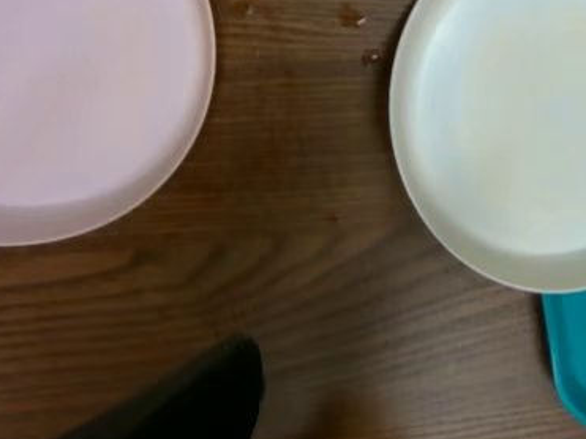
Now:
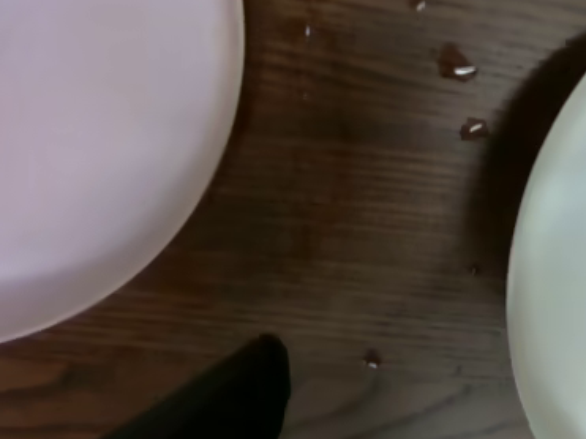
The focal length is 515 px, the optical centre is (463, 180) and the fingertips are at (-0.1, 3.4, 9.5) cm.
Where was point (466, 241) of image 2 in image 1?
[377, 132]
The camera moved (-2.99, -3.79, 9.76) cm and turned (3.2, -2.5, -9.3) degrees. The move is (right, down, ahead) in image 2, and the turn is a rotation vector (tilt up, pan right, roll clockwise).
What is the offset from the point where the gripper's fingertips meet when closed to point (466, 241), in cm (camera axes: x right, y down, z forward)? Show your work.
Match in image 1: (377, 132)
Lens distortion: small
Corrected for the turn = (377, 132) rotated by (-3.2, 2.5, 9.3) degrees = (407, 150)
Shift in y = 150 - 241 = -91 px
Pixels from centre = 150 - 180 = -30 px
Depth = (focal length * move down - pixels from centre * move ahead) / shift = (515 * (-3.79) - (-30) * 9.76) / (-91) = (-1951.85 - (-292.8)) / (-91) = -1659.05 / (-91) = 18.2 cm
Right of the camera = (x - centre x) * depth / focal length = (466 - 463) * 18.2 / 515 = 0.1 cm
Down from the camera = (y - centre y) * depth / focal length = (241 - 180) * 18.2 / 515 = 2.2 cm
Offset = (right, down, depth) - fingertips = (0.1, 2.2, 18.2) - (-0.1, 3.4, 9.5) = (0.2, -1.2, 8.7) cm
If I closed now, would that point be between the fingertips? no
